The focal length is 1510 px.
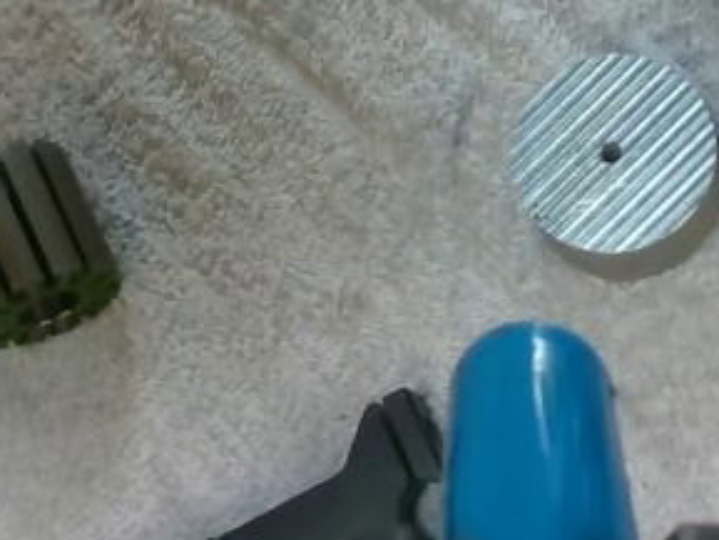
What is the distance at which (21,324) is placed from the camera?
399 millimetres

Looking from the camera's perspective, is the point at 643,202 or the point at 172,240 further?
the point at 172,240

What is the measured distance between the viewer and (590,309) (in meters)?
0.38

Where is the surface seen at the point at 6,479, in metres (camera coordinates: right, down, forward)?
(-0.093, 0.055, 0.414)

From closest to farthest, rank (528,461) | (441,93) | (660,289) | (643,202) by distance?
(528,461) < (643,202) < (660,289) < (441,93)

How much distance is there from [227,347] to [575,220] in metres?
0.10

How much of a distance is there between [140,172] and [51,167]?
1.19 inches

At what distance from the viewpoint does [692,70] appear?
38.0 centimetres

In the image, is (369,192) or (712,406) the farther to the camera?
(369,192)

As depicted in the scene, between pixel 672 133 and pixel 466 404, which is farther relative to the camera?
pixel 672 133

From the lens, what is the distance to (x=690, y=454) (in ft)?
1.19

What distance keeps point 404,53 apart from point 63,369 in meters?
0.12

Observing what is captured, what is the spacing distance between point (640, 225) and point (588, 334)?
3.9 centimetres

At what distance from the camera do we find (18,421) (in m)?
0.42

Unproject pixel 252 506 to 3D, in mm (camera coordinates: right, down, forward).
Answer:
(-27, 60, 392)

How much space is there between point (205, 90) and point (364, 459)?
116 millimetres

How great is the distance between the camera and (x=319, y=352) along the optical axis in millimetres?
395

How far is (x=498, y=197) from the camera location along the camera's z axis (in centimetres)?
39.0

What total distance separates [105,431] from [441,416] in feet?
0.30

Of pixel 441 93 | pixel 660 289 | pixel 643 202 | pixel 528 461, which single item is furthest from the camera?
pixel 441 93

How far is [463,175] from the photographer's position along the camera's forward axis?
1.291 ft

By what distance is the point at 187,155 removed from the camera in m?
0.42

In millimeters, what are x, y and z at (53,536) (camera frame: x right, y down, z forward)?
(-79, 69, 406)
